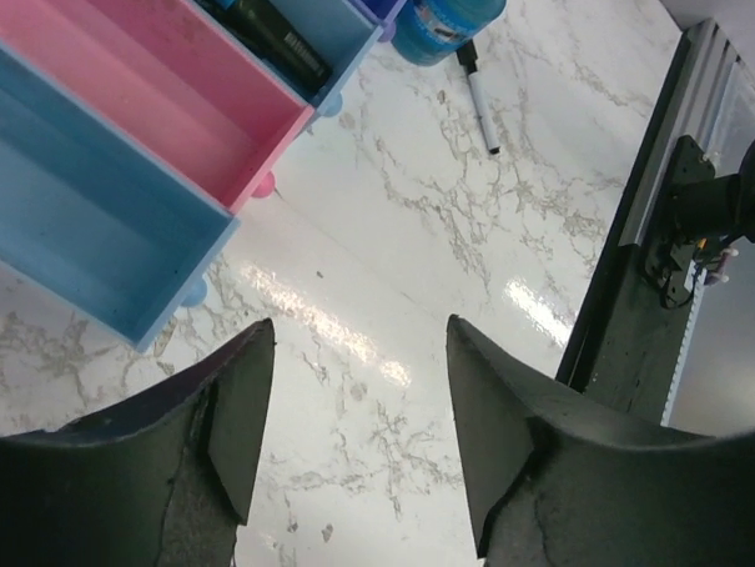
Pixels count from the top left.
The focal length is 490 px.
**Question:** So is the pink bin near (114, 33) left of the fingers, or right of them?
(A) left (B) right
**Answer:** (A)

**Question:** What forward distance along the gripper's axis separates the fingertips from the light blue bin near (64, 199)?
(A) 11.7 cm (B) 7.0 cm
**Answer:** (A)

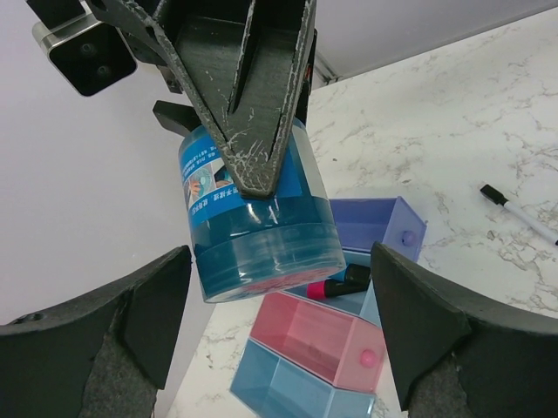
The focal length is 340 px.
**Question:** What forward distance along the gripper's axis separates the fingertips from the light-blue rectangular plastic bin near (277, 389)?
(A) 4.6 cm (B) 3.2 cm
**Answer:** (B)

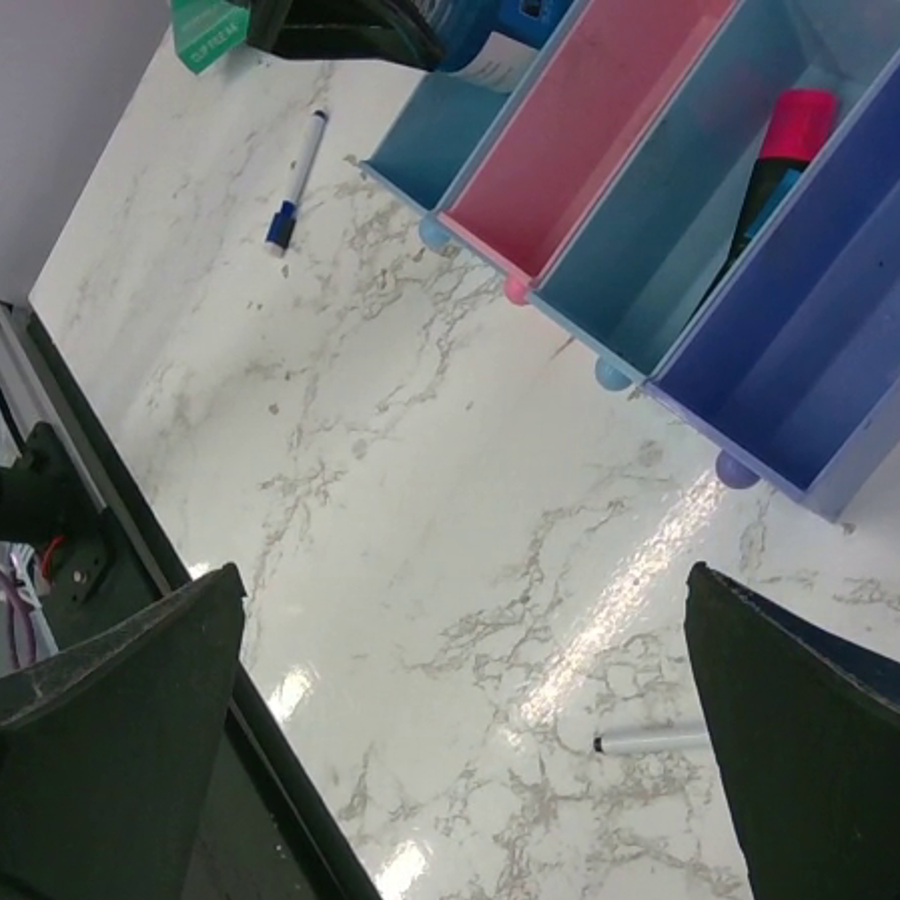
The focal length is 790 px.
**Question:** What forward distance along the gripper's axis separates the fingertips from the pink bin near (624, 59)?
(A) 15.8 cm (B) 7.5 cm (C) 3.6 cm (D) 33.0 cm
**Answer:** (D)

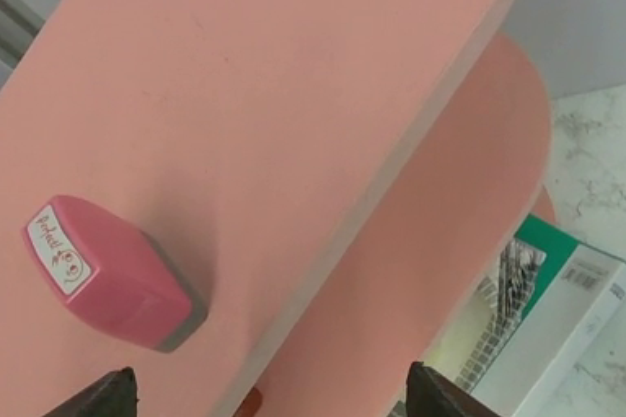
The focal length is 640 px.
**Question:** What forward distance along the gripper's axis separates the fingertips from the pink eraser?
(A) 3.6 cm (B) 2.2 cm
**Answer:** (A)

